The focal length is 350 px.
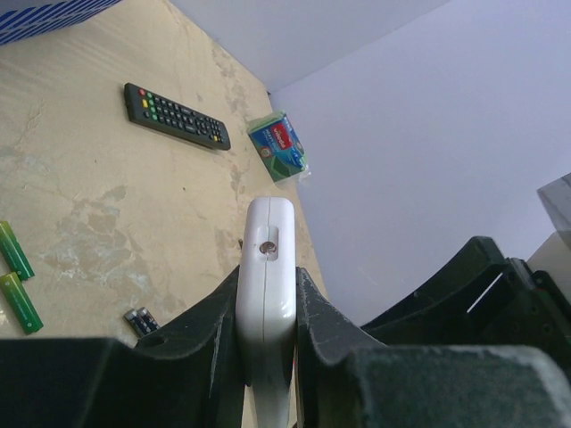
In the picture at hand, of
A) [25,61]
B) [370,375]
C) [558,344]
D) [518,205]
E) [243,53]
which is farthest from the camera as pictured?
[243,53]

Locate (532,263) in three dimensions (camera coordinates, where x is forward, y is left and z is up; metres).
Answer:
(0.176, -0.123, -0.024)

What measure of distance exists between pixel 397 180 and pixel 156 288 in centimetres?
61.4

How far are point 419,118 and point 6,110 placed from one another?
0.76m

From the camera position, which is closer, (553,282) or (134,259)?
(553,282)

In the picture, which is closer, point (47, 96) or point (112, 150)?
point (47, 96)

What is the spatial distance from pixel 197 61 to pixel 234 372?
612mm

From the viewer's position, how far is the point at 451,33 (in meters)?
0.79

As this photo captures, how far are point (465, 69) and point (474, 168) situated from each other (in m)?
0.23

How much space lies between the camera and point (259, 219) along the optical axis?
114mm

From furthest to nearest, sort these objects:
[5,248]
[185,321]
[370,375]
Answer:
[5,248]
[185,321]
[370,375]

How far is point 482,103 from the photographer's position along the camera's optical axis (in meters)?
0.75

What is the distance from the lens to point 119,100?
1.279 ft

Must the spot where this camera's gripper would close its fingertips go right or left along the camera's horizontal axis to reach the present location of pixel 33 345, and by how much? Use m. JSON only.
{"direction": "left", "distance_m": 0.017}

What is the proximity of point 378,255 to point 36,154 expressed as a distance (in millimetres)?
683

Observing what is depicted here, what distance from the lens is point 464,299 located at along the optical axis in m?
0.18

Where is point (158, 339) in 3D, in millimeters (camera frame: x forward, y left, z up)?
(74, 29, -26)

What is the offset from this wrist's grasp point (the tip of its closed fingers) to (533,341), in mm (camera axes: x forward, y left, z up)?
(6, -117, -31)

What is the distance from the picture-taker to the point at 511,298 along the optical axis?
17.3 centimetres

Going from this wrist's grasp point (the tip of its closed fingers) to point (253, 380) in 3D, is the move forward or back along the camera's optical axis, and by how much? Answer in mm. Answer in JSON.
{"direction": "back", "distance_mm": 40}

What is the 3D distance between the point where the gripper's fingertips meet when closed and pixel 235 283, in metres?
0.03

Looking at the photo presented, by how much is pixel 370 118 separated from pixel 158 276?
2.169 ft

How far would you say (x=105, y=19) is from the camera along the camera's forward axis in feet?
1.36

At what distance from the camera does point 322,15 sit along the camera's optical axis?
0.73 meters

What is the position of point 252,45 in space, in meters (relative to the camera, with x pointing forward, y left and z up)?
(0.756, 0.084, 0.374)

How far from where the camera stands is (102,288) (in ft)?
0.97

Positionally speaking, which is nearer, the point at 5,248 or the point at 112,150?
the point at 5,248
